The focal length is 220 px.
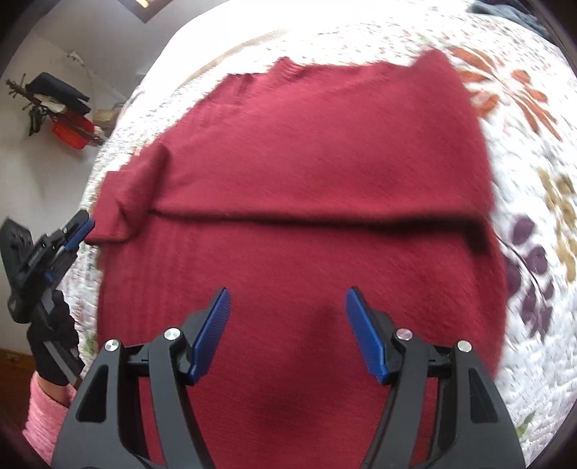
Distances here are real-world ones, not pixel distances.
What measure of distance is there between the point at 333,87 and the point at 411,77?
0.08 meters

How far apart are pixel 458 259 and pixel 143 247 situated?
30.3 centimetres

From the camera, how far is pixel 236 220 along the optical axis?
0.18m

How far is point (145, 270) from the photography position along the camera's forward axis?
21.4cm

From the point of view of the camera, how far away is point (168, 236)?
8.22 inches

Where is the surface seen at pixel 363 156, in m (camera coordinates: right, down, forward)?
(0.056, -0.060, 0.151)

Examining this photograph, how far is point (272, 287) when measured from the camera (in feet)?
0.50

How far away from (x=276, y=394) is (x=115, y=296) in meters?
0.26

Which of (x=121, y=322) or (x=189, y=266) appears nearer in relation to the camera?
(x=189, y=266)

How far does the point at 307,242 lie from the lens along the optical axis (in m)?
0.15

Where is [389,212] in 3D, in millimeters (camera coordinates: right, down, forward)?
(65, -16, 132)

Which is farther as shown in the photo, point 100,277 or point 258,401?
point 100,277

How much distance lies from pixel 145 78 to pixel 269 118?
97.1cm

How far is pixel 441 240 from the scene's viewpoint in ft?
0.37

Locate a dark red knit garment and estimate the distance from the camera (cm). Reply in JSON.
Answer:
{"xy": [317, 169], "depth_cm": 15.9}

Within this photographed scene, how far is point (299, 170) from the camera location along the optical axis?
0.538 ft

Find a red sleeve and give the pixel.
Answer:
(123,213)

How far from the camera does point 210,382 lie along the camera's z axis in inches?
5.93

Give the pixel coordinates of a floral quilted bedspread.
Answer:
(534, 119)
